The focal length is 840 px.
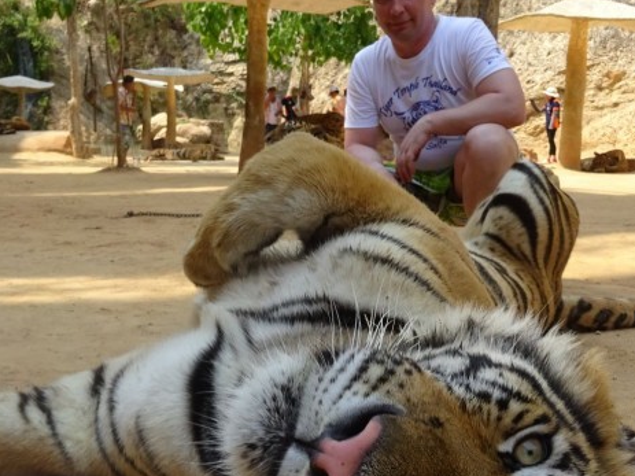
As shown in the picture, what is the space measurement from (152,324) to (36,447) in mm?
1634

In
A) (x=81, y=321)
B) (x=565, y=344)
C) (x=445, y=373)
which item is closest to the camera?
(x=445, y=373)

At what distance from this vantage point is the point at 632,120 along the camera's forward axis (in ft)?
78.6

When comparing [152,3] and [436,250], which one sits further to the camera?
[152,3]

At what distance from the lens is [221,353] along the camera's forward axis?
2.03 meters

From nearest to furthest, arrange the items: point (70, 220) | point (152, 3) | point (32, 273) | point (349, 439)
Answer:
1. point (349, 439)
2. point (32, 273)
3. point (70, 220)
4. point (152, 3)

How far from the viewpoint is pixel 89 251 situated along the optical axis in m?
6.09

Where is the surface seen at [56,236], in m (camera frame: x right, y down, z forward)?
(-2.15, -0.01, 6.96)

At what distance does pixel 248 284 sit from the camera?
2.35 metres

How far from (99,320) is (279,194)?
69.0 inches

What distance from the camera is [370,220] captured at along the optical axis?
2392 millimetres

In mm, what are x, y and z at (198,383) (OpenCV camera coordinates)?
(-280, 341, 1952)

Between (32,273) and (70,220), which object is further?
(70,220)

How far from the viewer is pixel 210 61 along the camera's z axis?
36404mm

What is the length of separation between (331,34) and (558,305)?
17095mm

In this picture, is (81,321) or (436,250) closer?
(436,250)

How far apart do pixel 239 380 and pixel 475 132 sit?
262 centimetres

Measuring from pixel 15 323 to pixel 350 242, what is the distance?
2031 mm

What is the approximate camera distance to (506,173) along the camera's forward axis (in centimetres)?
391

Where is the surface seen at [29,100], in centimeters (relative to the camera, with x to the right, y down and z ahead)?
(-1184, -560, 3509)

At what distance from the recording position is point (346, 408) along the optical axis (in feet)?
4.60

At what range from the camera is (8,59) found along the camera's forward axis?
34.9 metres

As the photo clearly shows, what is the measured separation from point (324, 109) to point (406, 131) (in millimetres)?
23469
